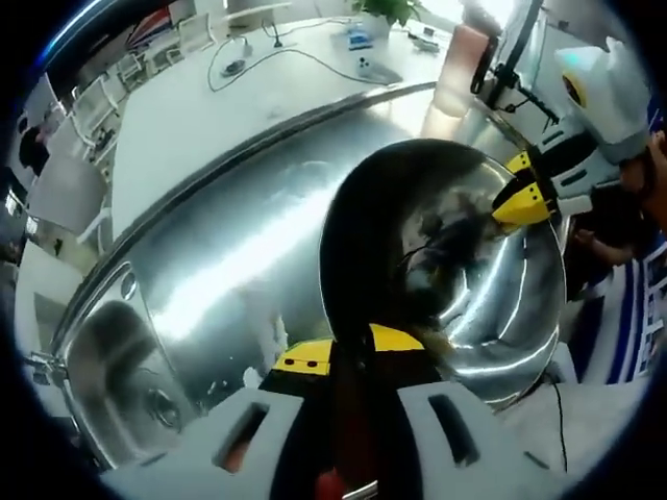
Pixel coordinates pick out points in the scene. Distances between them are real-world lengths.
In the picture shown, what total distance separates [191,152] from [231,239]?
25.4cm

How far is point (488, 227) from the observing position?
164 millimetres

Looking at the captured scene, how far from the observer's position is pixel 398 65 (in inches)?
20.17

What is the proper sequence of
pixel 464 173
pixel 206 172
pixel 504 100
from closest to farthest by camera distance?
pixel 464 173 < pixel 206 172 < pixel 504 100

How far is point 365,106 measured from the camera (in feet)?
1.006

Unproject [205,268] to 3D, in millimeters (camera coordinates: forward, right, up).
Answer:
(194, -137, -30)

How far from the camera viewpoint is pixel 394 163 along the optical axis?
14.6cm

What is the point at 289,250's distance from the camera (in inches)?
8.10

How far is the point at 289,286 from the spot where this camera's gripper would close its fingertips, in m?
0.081

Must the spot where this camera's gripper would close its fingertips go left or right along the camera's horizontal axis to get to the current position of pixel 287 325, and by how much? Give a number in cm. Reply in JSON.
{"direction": "left", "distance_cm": 4.4}

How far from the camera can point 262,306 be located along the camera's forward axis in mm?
183

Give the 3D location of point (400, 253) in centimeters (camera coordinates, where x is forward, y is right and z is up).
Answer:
(16.8, 4.7, -1.2)

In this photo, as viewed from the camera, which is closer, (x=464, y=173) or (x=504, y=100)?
(x=464, y=173)

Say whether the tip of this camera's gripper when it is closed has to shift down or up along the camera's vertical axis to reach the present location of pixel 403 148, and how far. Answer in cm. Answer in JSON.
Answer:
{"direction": "up", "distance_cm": 11.5}

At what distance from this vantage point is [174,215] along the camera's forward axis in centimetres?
21.5

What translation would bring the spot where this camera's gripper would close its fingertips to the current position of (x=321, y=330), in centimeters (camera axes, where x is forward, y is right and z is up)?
(5.4, -1.4, -2.9)

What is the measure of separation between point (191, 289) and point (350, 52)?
0.774 meters

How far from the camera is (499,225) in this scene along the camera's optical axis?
0.159 metres

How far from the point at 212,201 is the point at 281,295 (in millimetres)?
140

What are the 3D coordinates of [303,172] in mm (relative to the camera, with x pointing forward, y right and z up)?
(243, -42, 76)

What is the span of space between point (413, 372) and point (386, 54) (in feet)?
2.788

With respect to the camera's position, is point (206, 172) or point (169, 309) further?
point (206, 172)

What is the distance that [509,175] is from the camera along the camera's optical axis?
0.481 ft

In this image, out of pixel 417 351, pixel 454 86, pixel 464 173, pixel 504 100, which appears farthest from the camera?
pixel 504 100

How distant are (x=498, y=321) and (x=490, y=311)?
0.012 meters

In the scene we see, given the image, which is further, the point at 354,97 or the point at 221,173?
the point at 354,97

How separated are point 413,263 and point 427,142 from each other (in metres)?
0.096
